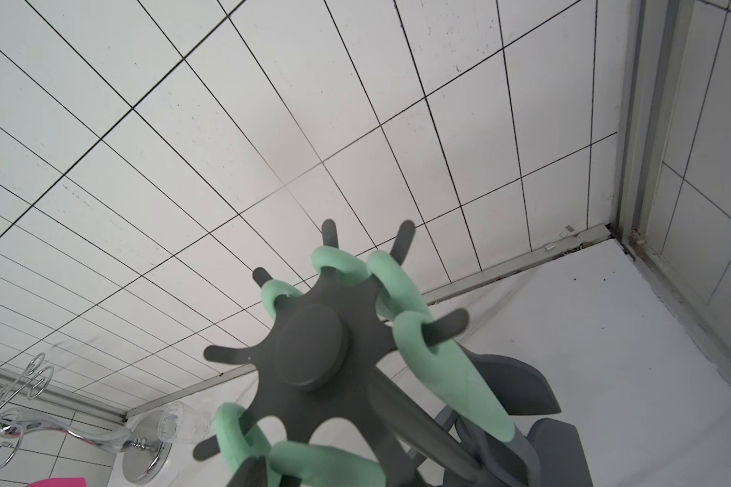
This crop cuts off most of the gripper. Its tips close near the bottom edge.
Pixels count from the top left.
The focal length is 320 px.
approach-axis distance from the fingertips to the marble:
6 inches
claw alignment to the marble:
Right 14 inches, then down 8 inches
